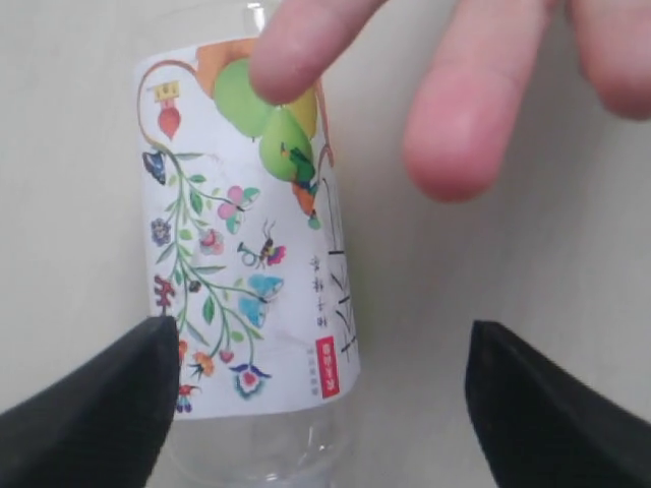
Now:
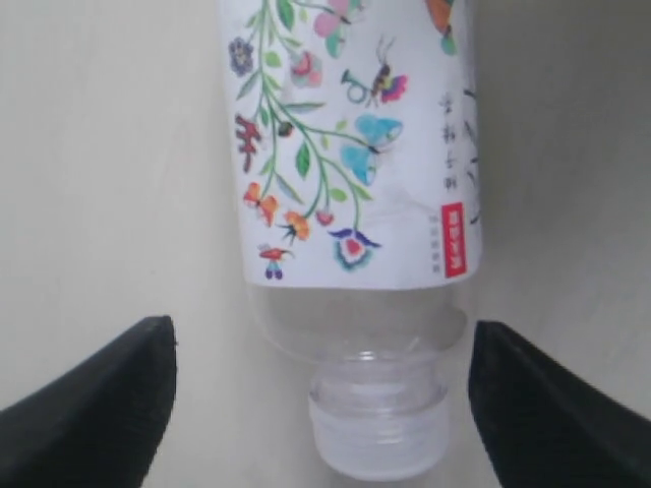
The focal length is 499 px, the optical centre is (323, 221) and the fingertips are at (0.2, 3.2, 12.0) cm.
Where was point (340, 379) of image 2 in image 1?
out of view
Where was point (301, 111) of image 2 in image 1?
[207, 272]
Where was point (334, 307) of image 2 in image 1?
[235, 434]
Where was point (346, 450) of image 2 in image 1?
out of view
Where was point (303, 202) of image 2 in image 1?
[209, 344]
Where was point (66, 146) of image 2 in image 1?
out of view
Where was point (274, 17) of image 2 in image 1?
[187, 205]
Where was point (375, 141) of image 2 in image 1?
[264, 294]
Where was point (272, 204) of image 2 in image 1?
[183, 347]
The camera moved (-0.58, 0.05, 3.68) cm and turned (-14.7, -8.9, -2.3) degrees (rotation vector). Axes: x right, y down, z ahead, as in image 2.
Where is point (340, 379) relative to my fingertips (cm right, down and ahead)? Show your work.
Same point in image 1: out of view, so can't triangulate
Depth: about 13.6 cm
Right of the camera = (x - centre x) * depth / focal length = (340 - 323) * 13.6 / 499 = 0.5 cm
Down from the camera = (y - centre y) * depth / focal length = (379 - 221) * 13.6 / 499 = 4.3 cm
From the fingertips = (right, down, depth) - fingertips = (0.5, 4.3, 13.6) - (0.2, 3.2, 12.0) = (0.3, 1.1, 1.6) cm
Would the fingertips close on that exact spot? maybe
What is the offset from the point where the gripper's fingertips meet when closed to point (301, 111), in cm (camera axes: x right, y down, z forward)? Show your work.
Same point in image 1: (207, 272)
Lens distortion: small
Without the rotation = (207, 272) rotated by (14.7, 8.9, 2.3) degrees = (287, 140)
Disparity in y = 140 - 111 = 29 px
Pixels from centre = 140 - 221 = -81 px
Depth = (focal length * move down - pixels from centre * move ahead) / disparity = (499 * 0.05 - (-81) * 3.68) / 29 = (24.95 - (-298.08)) / 29 = 323.03 / 29 = 11.1 cm
Right of the camera = (x - centre x) * depth / focal length = (301 - 323) * 11.1 / 499 = -0.5 cm
Down from the camera = (y - centre y) * depth / focal length = (111 - 221) * 11.1 / 499 = -2.4 cm
From the fingertips = (right, down, depth) - fingertips = (-0.5, -2.4, 11.1) - (0.2, 3.2, 12.0) = (-0.7, -5.6, -0.9) cm
Would the fingertips close on that exact spot? no
